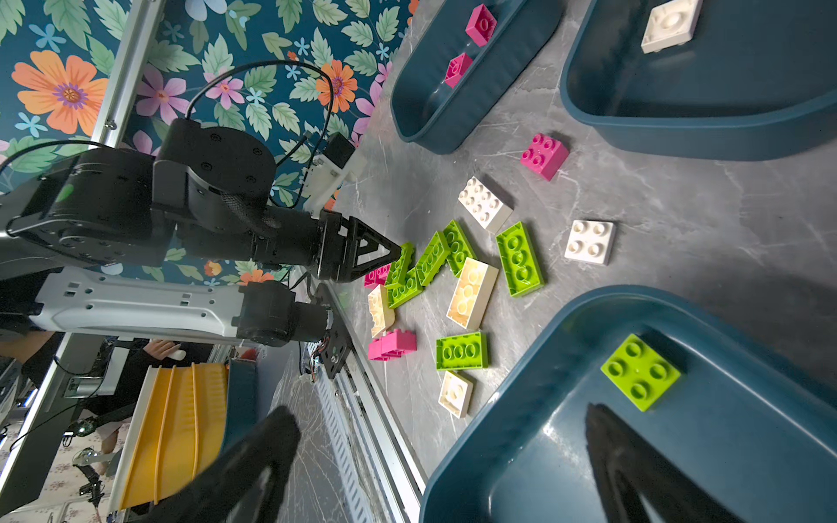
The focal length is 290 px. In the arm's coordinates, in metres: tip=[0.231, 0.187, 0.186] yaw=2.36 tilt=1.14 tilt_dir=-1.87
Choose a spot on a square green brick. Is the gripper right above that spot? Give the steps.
Square green brick: at (637, 369)
Where the gripper would land: (611, 414)
Gap right in the picture ≈ 0.028 m
Gap up in the picture ≈ 0.023 m
Picture right, in the arm's axes = (cos(yaw), sin(yaw)) = (cos(2.36), sin(2.36)) = (-0.710, 0.704)
Picture up, in the arm's axes = (-sin(yaw), cos(yaw)) = (-0.704, -0.710)
Move = gap right × picture right + gap up × picture up = 0.028 × (-0.710, 0.704) + 0.023 × (-0.704, -0.710) = (-0.036, 0.003) m
Target = tip + move = (0.231, 0.187) + (-0.036, 0.003) = (0.195, 0.190) m
Distance to move = √((-0.036)² + 0.003²) = 0.036 m
Lined up (within 0.02 m)? 0.036 ≥ 0.02, so no
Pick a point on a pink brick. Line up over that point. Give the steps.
Pink brick: at (547, 153)
Where the gripper would land: (611, 414)
Gap right in the picture ≈ 0.004 m
Gap up in the picture ≈ 0.204 m
Picture right, in the arm's axes = (cos(yaw), sin(yaw)) = (cos(2.36), sin(2.36)) = (-0.710, 0.704)
Picture up, in the arm's axes = (-sin(yaw), cos(yaw)) = (-0.704, -0.710)
Move = gap right × picture right + gap up × picture up = 0.004 × (-0.710, 0.704) + 0.204 × (-0.704, -0.710) = (-0.146, -0.142) m
Target = tip + move = (0.231, 0.187) + (-0.146, -0.142) = (0.085, 0.045) m
Distance to move = √((-0.146)² + (-0.142)²) = 0.204 m
Already lined up (within 0.02 m)? 0.204 ≥ 0.02, so no
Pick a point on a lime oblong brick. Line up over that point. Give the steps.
Lime oblong brick: at (460, 351)
Where the gripper would land: (611, 414)
Gap right in the picture ≈ -0.128 m
Gap up in the picture ≈ 0.054 m
Picture right, in the arm's axes = (cos(yaw), sin(yaw)) = (cos(2.36), sin(2.36)) = (-0.710, 0.704)
Picture up, in the arm's axes = (-sin(yaw), cos(yaw)) = (-0.704, -0.710)
Move = gap right × picture right + gap up × picture up = -0.128 × (-0.710, 0.704) + 0.054 × (-0.704, -0.710) = (0.053, -0.128) m
Target = tip + move = (0.231, 0.187) + (0.053, -0.128) = (0.284, 0.059) m
Distance to move = √(0.053² + (-0.128)²) = 0.139 m
Already lined up (within 0.02 m)? 0.139 ≥ 0.02, so no
